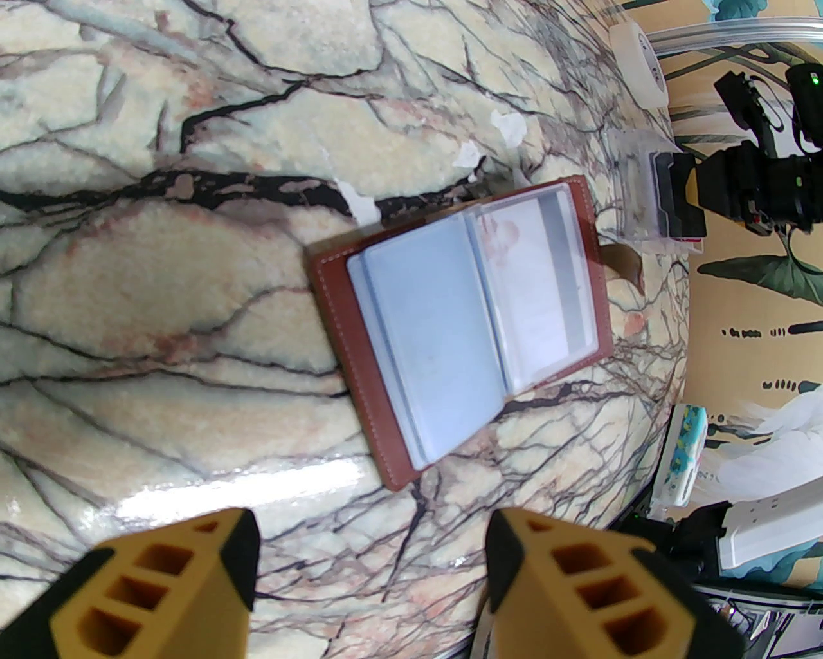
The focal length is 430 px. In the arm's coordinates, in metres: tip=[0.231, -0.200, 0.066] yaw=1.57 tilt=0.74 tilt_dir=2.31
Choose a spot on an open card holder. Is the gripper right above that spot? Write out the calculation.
Open card holder: at (449, 322)
Where the gripper would land: (253, 448)
Offset right in the image ≈ 0.081 m
Offset up in the image ≈ 0.044 m
Image right, in the arm's axes = (cos(yaw), sin(yaw)) = (cos(1.57), sin(1.57)) = (0.001, 1.000)
Image up, in the arm's axes = (-sin(yaw), cos(yaw)) = (-1.000, 0.001)
Move = offset right · image right + offset up · image up = 0.081 · (0.001, 1.000) + 0.044 · (-1.000, 0.001) = (-0.044, 0.081) m
Goal = tip + move = (0.231, -0.200) + (-0.044, 0.081) = (0.187, -0.119) m
Length of the move = √((-0.044)² + 0.081²) = 0.092 m
Lined up (within 0.02 m)? 0.092 ≥ 0.02, so no
